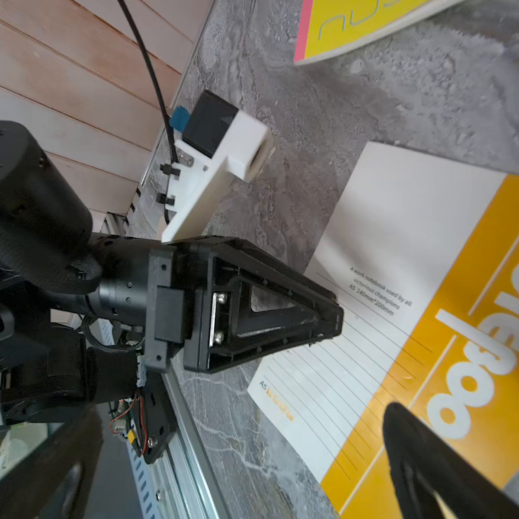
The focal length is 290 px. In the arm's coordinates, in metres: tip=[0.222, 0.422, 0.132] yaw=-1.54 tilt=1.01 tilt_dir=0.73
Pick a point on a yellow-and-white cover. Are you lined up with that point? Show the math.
Yellow-and-white cover: pixel (495, 278)
Where the gripper would land if lowered vertically: (384, 383)
Gap right in the image: about 0.059 m
Gap up in the image: about 0.052 m
Image right, in the arm's axes = (cos(yaw), sin(yaw)) = (cos(-1.54), sin(-1.54)) = (0.031, -1.000)
Image up, in the arm's axes = (-sin(yaw), cos(yaw)) = (1.000, 0.031)
Move = gap right * image right + gap up * image up = 0.059 * (0.031, -1.000) + 0.052 * (1.000, 0.031) = (0.054, -0.057) m
New position = tip + move = (0.222, 0.422) + (0.054, -0.057) = (0.276, 0.365) m
Distance to move = sqrt(0.054^2 + (-0.057)^2) = 0.079 m
Lined up (within 0.02 m)? 0.079 >= 0.02, so no
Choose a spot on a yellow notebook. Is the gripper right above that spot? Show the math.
Yellow notebook: pixel (339, 24)
Where the gripper would land if lowered vertically: (384, 383)
Gap right in the image: about 0.002 m
Gap up in the image: about 0.232 m
Image right, in the arm's axes = (cos(yaw), sin(yaw)) = (cos(-1.54), sin(-1.54)) = (0.031, -1.000)
Image up, in the arm's axes = (-sin(yaw), cos(yaw)) = (1.000, 0.031)
Move = gap right * image right + gap up * image up = 0.002 * (0.031, -1.000) + 0.232 * (1.000, 0.031) = (0.232, 0.005) m
New position = tip + move = (0.222, 0.422) + (0.232, 0.005) = (0.454, 0.427) m
Distance to move = sqrt(0.232^2 + 0.005^2) = 0.232 m
Lined up (within 0.02 m)? 0.232 >= 0.02, so no
